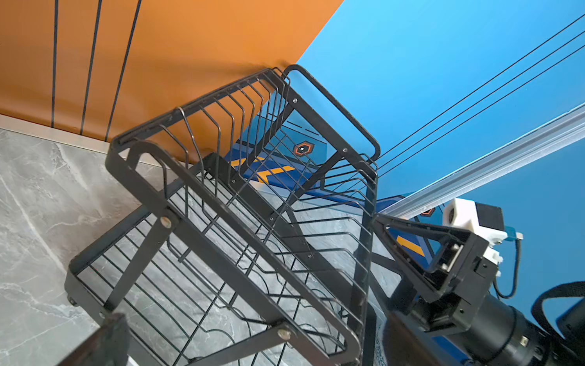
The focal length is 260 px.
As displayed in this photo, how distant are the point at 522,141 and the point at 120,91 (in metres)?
0.823

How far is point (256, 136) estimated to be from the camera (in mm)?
473

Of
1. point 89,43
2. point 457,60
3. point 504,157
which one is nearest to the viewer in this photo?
point 89,43

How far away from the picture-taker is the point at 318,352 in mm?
169

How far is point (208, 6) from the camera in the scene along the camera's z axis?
287mm

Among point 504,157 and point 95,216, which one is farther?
point 504,157

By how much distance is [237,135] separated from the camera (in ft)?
1.520

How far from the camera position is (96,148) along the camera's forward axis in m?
0.375

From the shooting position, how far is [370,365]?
479 mm

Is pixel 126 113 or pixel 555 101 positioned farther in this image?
pixel 555 101

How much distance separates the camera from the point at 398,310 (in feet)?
1.057

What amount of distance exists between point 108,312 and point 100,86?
0.272 meters

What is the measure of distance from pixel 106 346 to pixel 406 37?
0.448m

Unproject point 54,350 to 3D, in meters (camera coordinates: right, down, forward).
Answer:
(-0.252, 0.166, 0.249)

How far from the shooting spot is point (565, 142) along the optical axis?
0.634 meters

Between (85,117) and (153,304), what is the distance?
0.279 m

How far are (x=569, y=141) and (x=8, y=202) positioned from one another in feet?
3.239

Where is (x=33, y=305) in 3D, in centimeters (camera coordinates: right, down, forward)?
(-28.1, 12.5, 25.2)

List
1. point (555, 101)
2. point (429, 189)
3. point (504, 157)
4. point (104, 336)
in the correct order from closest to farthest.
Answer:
point (104, 336) → point (555, 101) → point (504, 157) → point (429, 189)

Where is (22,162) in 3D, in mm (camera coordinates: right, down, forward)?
(-352, -24, 299)

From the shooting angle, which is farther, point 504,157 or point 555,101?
point 504,157

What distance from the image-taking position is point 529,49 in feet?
1.504

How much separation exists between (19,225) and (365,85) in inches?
20.07
